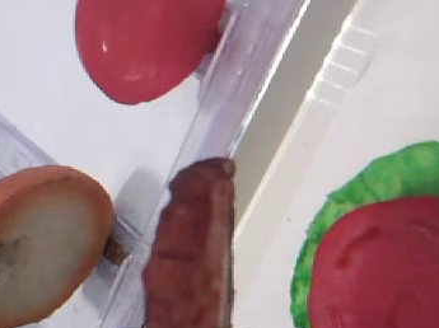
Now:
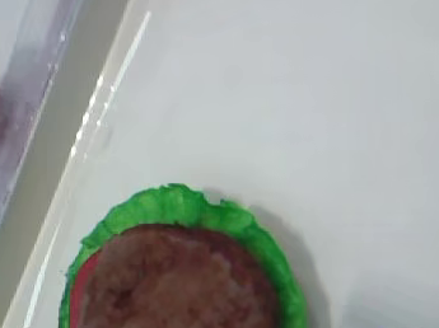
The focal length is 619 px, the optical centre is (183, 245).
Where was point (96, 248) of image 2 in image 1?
[348, 205]
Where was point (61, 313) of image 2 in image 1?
[296, 272]
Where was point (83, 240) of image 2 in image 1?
[330, 194]
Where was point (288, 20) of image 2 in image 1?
out of view
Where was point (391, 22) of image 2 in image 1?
out of view
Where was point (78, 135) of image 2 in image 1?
[325, 62]
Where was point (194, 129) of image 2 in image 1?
out of view
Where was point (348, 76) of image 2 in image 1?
out of view
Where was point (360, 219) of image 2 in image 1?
out of view
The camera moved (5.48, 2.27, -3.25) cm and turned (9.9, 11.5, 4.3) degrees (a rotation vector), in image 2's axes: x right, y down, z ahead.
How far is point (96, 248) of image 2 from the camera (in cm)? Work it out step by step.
Match in image 1: (348, 205)
Lens distortion: small
Corrected for the turn = (348, 205) rotated by (-9.9, -11.5, -4.3) degrees = (221, 305)
Disparity in x = 221 - 96 = 125 px
Pixels from centre = 221 - 183 = 38 px
Depth = (focal length × move right - pixels from centre × move ahead) / disparity = (619 × 5.48 - 38 × (-3.25)) / 125 = (3392.12 - (-123.5)) / 125 = 3515.62 / 125 = 28.1 cm
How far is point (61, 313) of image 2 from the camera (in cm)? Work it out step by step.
Match in image 1: (296, 272)
Lens distortion: small
Corrected for the turn = (296, 272) rotated by (-9.9, -11.5, -4.3) degrees = (177, 376)
Disparity in x = 177 - 61 = 116 px
Pixels from centre = 177 - 183 = -6 px
Depth = (focal length × move right - pixels from centre × move ahead) / disparity = (619 × 5.48 - (-6) × (-3.25)) / 116 = (3392.12 - 19.5) / 116 = 3372.62 / 116 = 29.1 cm
